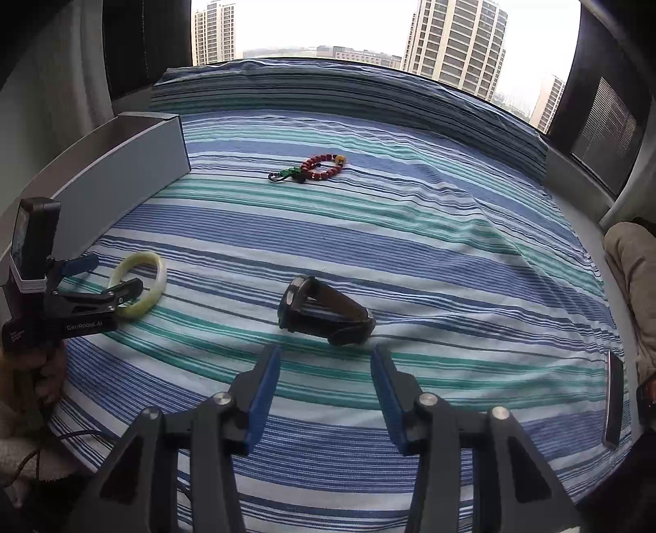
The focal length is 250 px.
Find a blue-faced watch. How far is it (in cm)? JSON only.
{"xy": [324, 312], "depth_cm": 18.2}
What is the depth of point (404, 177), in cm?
34.9
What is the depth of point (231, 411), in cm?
7.3
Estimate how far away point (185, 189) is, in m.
0.303
